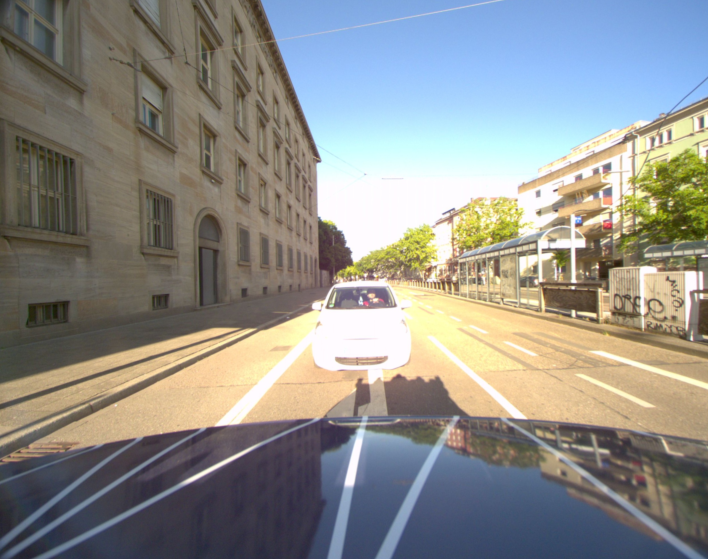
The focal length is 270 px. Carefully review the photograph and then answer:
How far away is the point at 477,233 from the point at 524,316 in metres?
38.7

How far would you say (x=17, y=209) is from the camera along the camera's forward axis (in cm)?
632

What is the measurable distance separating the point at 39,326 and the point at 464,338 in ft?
33.5

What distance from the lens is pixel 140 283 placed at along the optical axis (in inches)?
360

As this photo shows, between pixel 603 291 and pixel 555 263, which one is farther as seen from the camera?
pixel 555 263

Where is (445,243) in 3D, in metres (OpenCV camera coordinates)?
(22.46, -8.89, 64.88)

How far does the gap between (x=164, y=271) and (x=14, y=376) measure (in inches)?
236

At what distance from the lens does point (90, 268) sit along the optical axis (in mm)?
7604

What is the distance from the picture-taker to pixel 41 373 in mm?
4898

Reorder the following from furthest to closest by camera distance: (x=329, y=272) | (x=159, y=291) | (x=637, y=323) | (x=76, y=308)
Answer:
(x=329, y=272) → (x=159, y=291) → (x=76, y=308) → (x=637, y=323)

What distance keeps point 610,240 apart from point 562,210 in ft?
21.1

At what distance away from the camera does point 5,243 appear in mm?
5840

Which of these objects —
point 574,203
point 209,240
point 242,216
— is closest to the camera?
point 209,240

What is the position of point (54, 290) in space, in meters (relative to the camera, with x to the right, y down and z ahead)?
(-7.13, 0.26, 6.75)

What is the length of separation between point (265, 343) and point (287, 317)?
4.27 m

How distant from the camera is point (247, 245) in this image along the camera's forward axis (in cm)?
1705

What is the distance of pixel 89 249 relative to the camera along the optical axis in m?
7.61

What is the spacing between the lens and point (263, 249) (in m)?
19.5

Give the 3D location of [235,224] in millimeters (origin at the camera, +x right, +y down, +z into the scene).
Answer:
(-6724, -3144, 15713)

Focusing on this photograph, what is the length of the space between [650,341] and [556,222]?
38.0m

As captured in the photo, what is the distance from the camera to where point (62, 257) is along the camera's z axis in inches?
273

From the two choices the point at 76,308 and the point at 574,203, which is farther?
the point at 574,203

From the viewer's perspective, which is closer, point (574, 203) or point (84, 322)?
point (84, 322)
